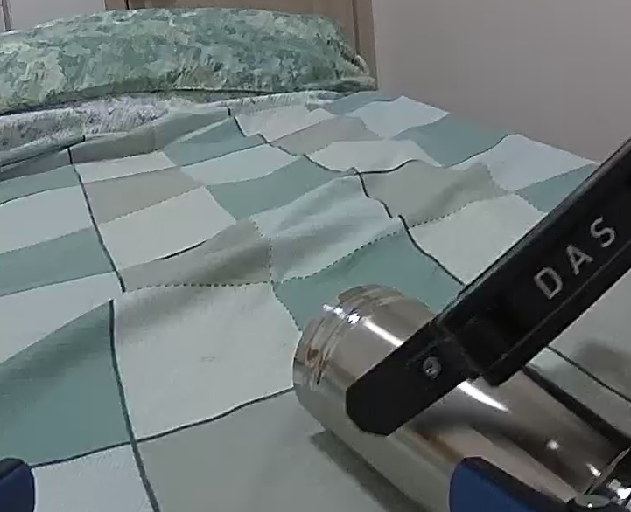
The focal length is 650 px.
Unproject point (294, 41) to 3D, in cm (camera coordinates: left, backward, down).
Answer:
(2.6, -93.9, -32.0)

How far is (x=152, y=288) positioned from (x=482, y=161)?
313 mm

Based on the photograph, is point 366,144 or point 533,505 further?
point 366,144

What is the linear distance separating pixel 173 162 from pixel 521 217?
1.213 ft

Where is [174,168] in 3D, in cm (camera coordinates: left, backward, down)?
(13.8, -63.5, -8.8)

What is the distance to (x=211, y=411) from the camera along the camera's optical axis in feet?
0.913

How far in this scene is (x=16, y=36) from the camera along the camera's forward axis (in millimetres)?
801

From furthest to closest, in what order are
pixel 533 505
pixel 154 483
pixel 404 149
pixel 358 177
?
pixel 404 149 > pixel 358 177 > pixel 154 483 > pixel 533 505

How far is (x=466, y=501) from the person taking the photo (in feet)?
0.431

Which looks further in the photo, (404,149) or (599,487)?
(404,149)

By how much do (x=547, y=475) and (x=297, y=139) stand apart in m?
0.537

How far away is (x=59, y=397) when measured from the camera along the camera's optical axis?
0.285m

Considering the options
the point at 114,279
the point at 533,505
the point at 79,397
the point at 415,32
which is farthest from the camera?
the point at 415,32

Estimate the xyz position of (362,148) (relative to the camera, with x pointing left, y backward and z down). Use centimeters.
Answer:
(-4.5, -60.3, -10.0)

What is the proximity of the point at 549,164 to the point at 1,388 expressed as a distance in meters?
0.441

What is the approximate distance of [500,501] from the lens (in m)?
0.119

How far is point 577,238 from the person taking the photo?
0.137m

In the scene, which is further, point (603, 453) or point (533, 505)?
point (603, 453)

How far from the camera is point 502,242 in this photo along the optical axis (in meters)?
0.403

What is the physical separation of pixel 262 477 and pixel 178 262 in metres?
0.205

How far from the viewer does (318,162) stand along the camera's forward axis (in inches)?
22.83

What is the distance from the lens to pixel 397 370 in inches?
6.87

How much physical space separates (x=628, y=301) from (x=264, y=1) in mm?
1961
